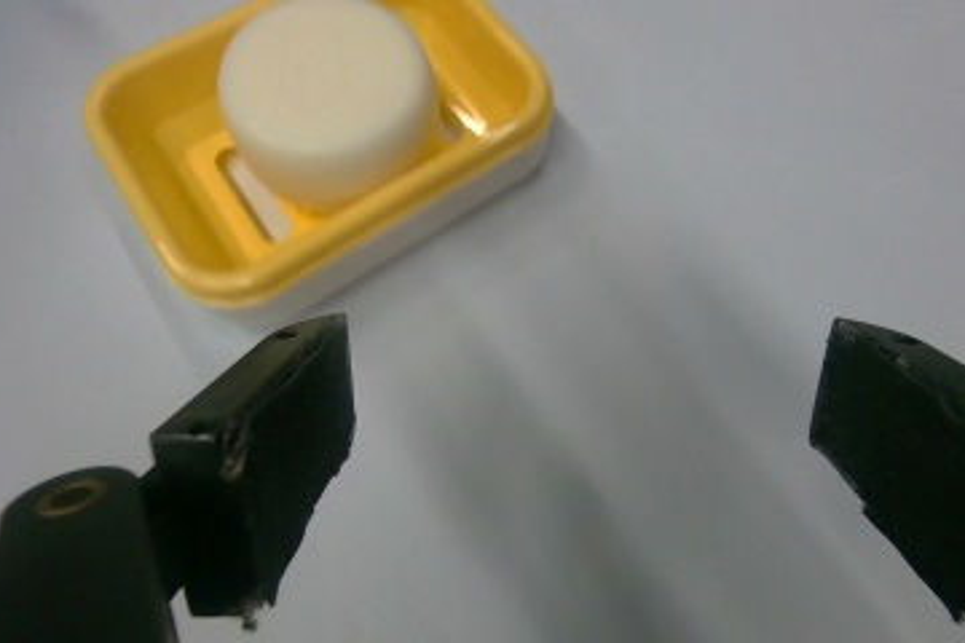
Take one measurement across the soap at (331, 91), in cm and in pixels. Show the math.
Real span ~ 6.3 cm
Edges: (236, 149), (417, 40)
Span in pixels = sqrt((417 - 236)**2 + (149 - 40)**2) = 211 px
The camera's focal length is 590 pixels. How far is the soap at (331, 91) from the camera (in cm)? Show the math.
Distance = focal length * real span / span in pixels = 590 * 6.3 / 211 = 17.6 cm
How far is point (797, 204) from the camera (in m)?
0.22
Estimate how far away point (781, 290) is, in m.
0.21
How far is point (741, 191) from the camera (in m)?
0.22
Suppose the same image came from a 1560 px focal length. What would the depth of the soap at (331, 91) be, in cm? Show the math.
Distance = focal length * real span / span in pixels = 1560 * 6.3 / 211 = 46.6 cm
